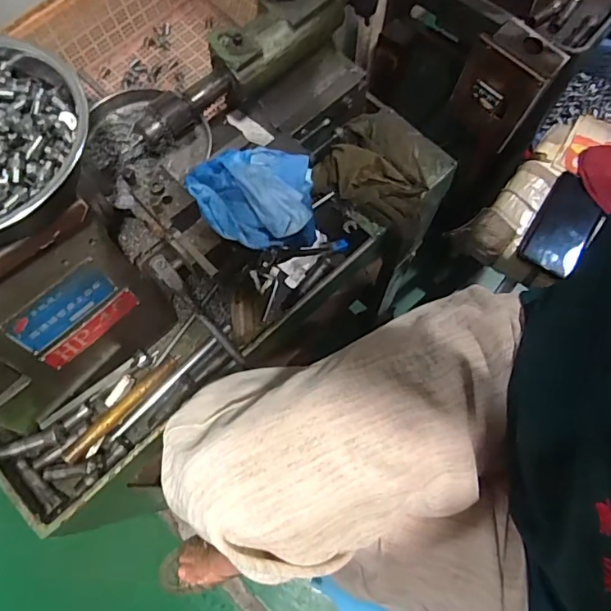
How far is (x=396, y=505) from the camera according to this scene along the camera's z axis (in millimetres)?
384

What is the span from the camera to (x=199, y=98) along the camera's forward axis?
0.488 meters

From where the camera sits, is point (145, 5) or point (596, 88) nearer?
point (145, 5)

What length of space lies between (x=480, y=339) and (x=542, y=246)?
1.040ft

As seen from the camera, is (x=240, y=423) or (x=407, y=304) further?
(x=407, y=304)

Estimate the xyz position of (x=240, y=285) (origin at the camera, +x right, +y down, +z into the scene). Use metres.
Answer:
(-0.086, -0.026, 0.659)

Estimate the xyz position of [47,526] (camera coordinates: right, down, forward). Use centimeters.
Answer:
(-27.9, 23.9, 54.2)

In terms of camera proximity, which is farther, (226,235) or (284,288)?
(284,288)

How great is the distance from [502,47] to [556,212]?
28.0 cm

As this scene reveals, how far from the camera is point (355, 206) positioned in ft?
2.195

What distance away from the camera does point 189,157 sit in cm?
53.9

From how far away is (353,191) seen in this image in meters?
0.666

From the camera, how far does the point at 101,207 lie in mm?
447

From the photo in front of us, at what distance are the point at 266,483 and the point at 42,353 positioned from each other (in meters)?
0.282

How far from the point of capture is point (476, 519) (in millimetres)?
407

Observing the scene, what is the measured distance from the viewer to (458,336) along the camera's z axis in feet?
1.445

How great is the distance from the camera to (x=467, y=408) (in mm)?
395

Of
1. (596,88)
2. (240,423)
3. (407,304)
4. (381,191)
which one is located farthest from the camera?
(407,304)

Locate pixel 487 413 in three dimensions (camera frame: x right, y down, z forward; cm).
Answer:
(14.9, 8.9, 41.2)

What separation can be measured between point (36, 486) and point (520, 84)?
2.891 ft

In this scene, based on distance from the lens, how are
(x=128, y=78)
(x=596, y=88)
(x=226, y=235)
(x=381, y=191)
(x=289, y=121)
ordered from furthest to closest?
1. (x=596, y=88)
2. (x=128, y=78)
3. (x=381, y=191)
4. (x=289, y=121)
5. (x=226, y=235)

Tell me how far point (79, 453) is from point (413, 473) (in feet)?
1.253

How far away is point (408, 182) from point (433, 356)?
0.324 m
